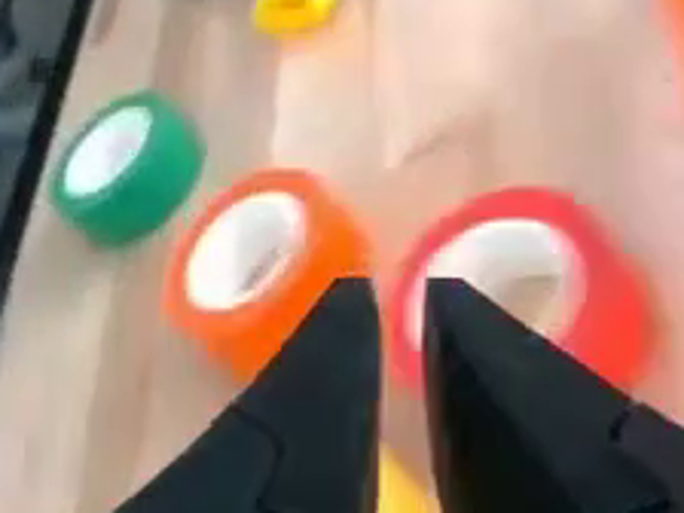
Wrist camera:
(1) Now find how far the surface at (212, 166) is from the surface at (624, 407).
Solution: 32.0 centimetres.
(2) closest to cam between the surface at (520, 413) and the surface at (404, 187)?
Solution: The surface at (520, 413).
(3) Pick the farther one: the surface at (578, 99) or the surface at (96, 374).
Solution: The surface at (96, 374).
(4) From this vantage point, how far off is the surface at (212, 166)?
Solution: 38.6 centimetres.
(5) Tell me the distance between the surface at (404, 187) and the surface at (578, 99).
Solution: 6.1 centimetres.
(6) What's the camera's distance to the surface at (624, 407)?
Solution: 7.8 centimetres.
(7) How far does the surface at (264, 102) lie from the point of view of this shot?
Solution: 38.9 centimetres.
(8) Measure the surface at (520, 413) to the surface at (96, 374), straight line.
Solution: 30.1 centimetres.
